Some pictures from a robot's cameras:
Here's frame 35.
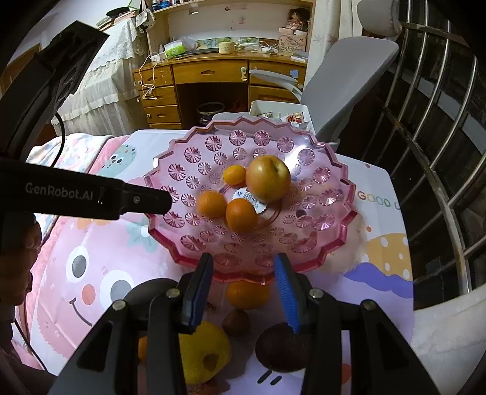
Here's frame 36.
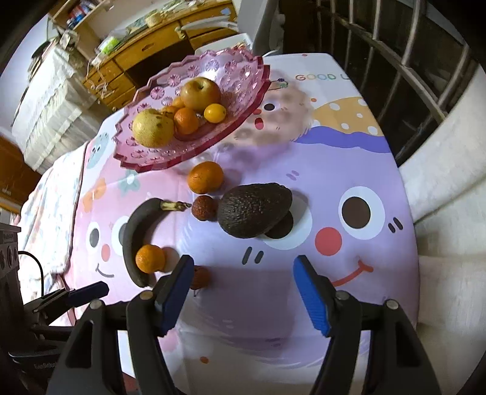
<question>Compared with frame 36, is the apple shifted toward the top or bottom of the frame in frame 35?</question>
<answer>bottom</answer>
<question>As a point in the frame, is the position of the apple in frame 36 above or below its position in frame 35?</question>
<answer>above</answer>
